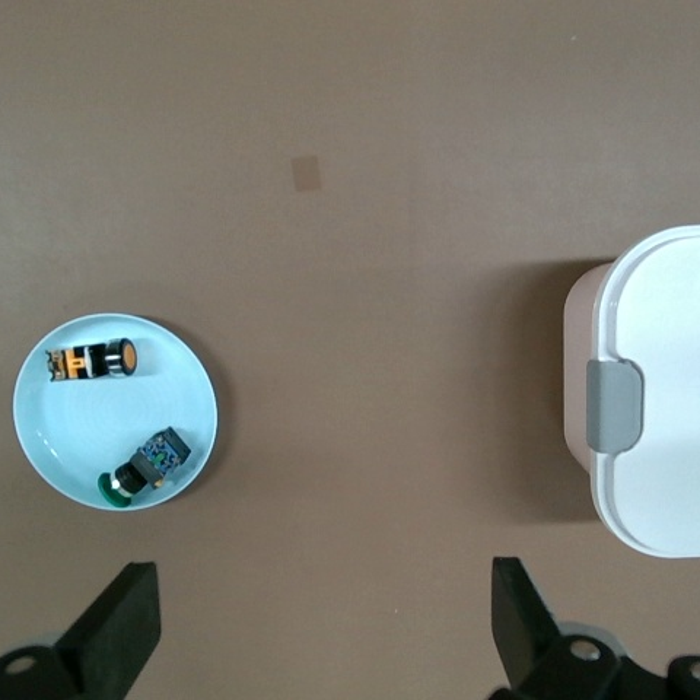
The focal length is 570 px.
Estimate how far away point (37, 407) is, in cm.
52.2
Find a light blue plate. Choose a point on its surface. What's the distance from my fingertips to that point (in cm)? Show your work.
Where the fingertips would meet: pixel (329, 570), depth ~ 16.4 cm
Light blue plate: pixel (79, 426), depth ~ 52.9 cm
Forward = object depth - fingertip depth = 52.9 - 16.4 = 36.5 cm
Right of the fingertips ~ -25.8 cm
Down from the fingertips ~ 0.4 cm
Straight-line distance = sqrt(forward**2 + right**2 + down**2) = sqrt(36.5**2 + (-25.8)**2 + 0.4**2) = 44.7 cm
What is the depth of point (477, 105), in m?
0.50
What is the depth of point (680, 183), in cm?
51.6
